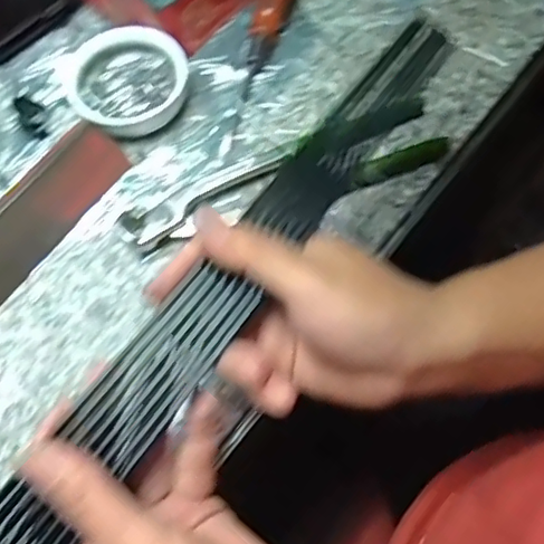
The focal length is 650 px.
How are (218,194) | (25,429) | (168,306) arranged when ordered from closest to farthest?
(168,306) < (25,429) < (218,194)

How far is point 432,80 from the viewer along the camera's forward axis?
0.426 m

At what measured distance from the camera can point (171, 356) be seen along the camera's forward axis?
28.8cm

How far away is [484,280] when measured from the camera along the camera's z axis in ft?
1.021

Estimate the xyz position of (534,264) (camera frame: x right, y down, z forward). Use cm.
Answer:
(13.2, -0.4, 32.4)

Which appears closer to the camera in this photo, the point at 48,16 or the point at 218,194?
the point at 218,194

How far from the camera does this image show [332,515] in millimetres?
563

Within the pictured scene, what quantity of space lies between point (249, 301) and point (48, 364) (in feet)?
0.474

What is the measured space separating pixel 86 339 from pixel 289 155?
16.1 centimetres

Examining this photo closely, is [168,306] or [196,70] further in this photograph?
[196,70]

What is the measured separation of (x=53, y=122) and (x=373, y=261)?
24.8cm

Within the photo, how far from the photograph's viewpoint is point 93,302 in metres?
0.376

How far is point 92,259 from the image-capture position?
0.387m

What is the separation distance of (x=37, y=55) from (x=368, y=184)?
250mm

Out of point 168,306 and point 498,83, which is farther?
point 498,83

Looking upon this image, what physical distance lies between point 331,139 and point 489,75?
12.4 cm

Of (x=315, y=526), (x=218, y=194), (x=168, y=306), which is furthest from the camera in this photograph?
(x=315, y=526)

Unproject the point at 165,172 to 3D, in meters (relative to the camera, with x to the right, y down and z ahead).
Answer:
(-0.066, -0.062, 0.410)

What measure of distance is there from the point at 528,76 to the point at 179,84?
25.0cm

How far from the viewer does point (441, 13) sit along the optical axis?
17.83 inches

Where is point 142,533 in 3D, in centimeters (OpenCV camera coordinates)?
(-4.7, 9.5, 23.5)

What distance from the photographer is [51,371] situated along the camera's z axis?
360mm

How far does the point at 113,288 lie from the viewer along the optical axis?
37.9cm
